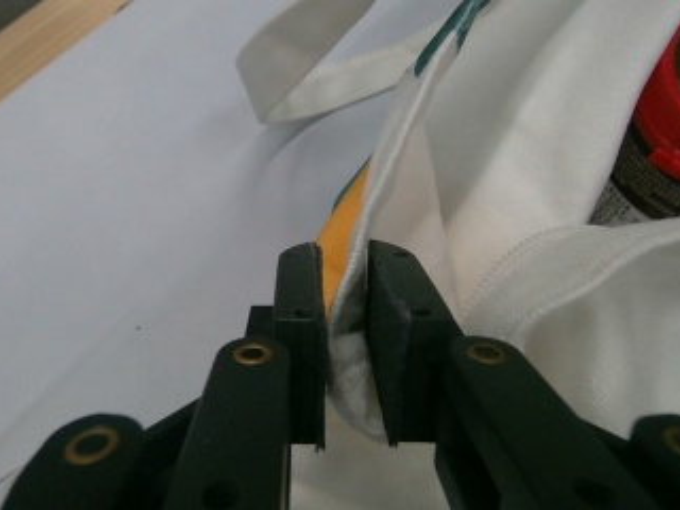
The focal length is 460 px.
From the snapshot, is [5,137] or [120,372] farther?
[5,137]

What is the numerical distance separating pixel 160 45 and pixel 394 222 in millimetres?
212

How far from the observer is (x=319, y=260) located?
10.3 centimetres

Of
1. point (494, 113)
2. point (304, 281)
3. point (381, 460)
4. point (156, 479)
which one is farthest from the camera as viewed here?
point (494, 113)

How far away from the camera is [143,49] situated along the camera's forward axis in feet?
0.860

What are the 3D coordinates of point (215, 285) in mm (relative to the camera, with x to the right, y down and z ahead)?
(-54, 13, 195)

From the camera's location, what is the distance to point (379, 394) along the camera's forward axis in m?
0.090

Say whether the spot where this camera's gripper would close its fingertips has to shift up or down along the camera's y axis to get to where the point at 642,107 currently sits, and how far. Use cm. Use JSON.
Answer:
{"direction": "up", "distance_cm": 4.8}

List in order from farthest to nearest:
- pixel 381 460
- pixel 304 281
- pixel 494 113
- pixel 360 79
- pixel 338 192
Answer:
pixel 360 79
pixel 338 192
pixel 494 113
pixel 381 460
pixel 304 281

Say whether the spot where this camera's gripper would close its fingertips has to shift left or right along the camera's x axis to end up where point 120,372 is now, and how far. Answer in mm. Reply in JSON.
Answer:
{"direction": "left", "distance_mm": 88}

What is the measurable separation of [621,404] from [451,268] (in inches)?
2.32

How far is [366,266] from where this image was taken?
0.347ft

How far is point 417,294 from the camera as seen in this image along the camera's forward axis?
8.5 cm

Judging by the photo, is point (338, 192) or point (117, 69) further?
point (117, 69)

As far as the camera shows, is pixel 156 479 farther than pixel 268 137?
No

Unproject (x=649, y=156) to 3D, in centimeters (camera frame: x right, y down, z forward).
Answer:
(9.0, -2.9, 14.3)

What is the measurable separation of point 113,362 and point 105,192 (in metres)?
0.088

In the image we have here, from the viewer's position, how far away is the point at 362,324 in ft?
0.343

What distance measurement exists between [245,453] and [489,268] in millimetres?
103

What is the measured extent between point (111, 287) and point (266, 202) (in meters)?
0.079

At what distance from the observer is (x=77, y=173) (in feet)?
0.740

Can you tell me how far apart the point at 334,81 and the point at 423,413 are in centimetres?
19.4

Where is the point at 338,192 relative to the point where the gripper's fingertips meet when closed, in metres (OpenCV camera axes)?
(0.001, -0.036, 0.096)

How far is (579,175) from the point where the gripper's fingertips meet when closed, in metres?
0.076

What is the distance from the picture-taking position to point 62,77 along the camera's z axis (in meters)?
0.257

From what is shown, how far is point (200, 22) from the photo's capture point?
0.269m

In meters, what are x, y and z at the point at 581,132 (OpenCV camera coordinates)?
(0.068, -0.035, 0.138)
